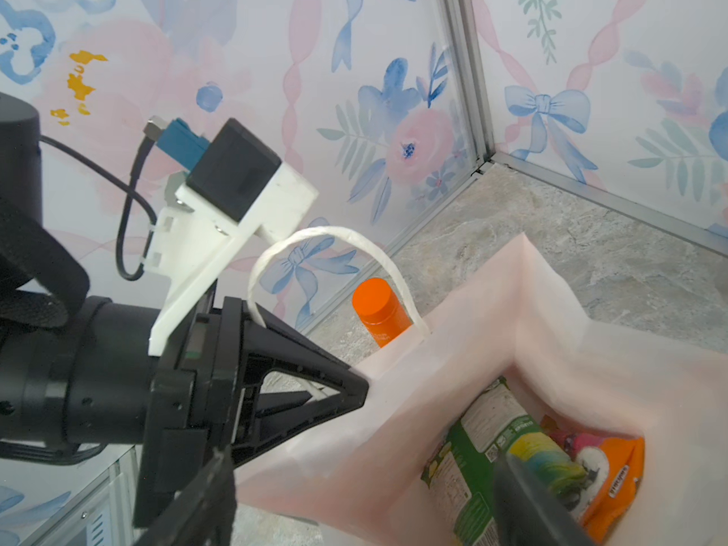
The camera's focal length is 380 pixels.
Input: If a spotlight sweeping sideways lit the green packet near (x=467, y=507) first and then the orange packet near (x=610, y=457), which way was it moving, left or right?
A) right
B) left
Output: A
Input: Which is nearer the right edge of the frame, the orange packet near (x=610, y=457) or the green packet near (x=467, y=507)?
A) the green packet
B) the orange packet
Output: B
